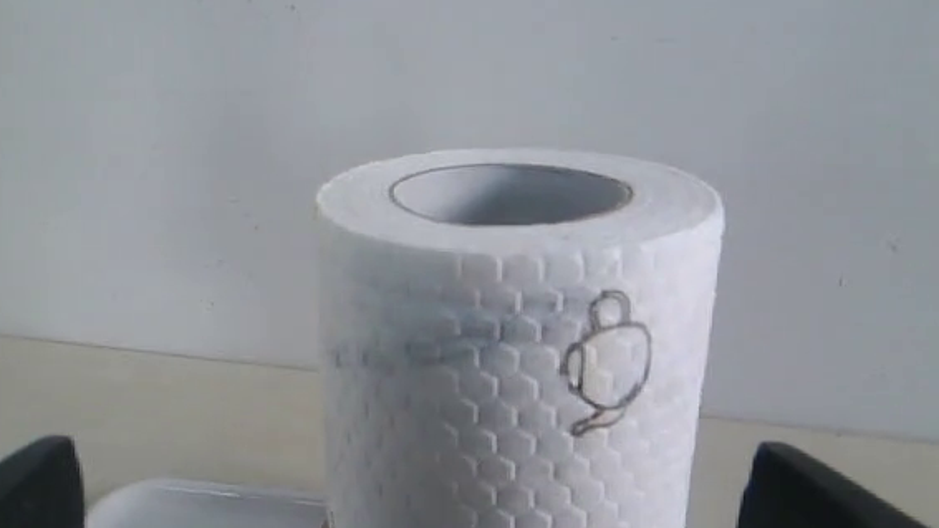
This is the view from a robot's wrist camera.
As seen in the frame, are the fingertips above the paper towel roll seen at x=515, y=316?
no
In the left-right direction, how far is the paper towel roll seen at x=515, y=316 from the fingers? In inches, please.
right: 0.7 in
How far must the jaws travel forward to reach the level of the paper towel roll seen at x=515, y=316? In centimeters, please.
2.5 cm
